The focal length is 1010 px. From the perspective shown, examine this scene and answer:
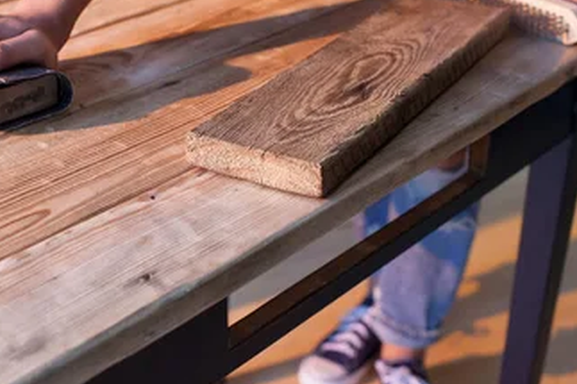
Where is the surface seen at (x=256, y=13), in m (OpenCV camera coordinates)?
(-0.03, -0.19, 1.06)

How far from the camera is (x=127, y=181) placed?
73cm

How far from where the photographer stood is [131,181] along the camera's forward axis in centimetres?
73

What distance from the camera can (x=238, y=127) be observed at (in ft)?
2.46

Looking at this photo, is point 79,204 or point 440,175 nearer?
point 79,204

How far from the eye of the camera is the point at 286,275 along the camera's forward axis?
1855 millimetres

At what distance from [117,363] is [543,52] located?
55 cm

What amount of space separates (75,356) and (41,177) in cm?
22

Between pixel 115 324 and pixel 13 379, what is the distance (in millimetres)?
70

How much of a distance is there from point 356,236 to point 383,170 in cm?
108

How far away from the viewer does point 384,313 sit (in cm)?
155

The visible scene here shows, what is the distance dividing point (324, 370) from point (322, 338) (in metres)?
0.11

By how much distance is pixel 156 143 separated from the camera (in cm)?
78

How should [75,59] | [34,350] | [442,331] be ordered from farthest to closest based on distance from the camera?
[442,331], [75,59], [34,350]

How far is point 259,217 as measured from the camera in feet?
2.24

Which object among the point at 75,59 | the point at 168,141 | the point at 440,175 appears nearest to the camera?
the point at 168,141

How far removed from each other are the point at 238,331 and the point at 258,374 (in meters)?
0.89

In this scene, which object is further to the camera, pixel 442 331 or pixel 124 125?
pixel 442 331

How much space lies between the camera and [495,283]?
6.17 feet

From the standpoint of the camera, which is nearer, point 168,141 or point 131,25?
point 168,141

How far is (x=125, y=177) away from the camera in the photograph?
0.73 metres

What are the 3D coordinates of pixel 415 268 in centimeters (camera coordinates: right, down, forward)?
(18, 11, 146)

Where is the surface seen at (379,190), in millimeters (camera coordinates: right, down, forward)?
(65, -1, 736)
